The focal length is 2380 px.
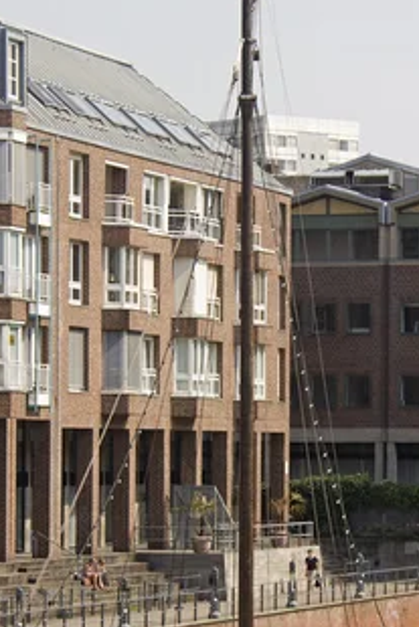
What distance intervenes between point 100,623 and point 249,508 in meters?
13.8

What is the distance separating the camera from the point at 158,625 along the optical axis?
5934 centimetres

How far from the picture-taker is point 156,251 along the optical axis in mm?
77603

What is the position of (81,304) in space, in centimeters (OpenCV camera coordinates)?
(-394, -28, 7355)

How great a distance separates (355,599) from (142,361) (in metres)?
11.1

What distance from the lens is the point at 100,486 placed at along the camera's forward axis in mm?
76942

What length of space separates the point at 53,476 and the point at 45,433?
4.32ft

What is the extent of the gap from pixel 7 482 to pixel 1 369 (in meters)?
3.59

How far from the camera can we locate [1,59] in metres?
68.9

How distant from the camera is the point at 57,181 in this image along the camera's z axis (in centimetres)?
7108

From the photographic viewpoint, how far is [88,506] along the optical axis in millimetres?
75173

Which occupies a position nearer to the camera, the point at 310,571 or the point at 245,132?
the point at 245,132

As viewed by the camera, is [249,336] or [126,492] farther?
[126,492]

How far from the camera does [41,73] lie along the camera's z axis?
7876 centimetres

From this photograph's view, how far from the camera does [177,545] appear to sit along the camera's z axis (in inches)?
3042

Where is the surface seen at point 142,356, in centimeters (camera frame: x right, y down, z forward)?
(-215, 140, 7641)

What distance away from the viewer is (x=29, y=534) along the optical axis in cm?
7235

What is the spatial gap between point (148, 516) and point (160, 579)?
25.8 feet

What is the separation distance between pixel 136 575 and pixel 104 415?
5859 millimetres

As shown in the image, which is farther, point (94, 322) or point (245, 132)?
point (94, 322)

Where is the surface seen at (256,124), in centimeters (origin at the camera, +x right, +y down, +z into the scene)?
(99, -403, 5076)
